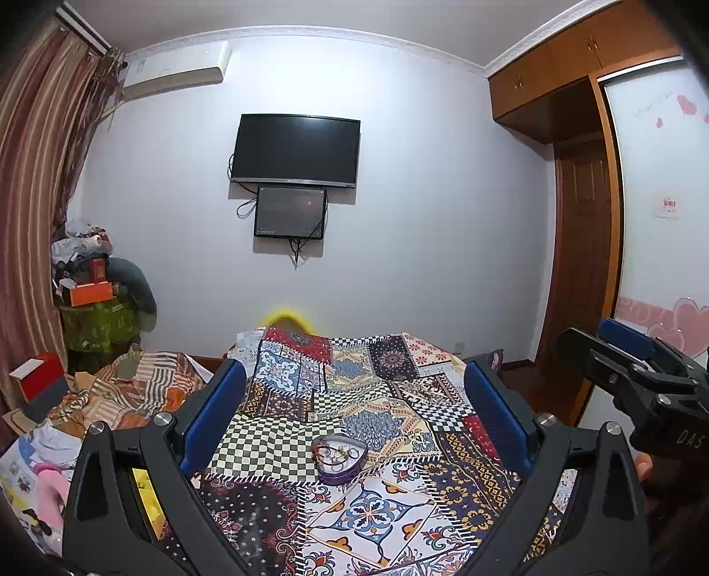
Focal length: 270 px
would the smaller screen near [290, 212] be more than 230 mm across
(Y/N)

Y

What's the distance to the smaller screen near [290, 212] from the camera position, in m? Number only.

1.451

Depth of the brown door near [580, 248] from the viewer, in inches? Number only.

60.7

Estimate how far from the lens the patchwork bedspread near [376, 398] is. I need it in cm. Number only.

62.4

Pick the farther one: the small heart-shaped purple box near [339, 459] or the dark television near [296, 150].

dark television

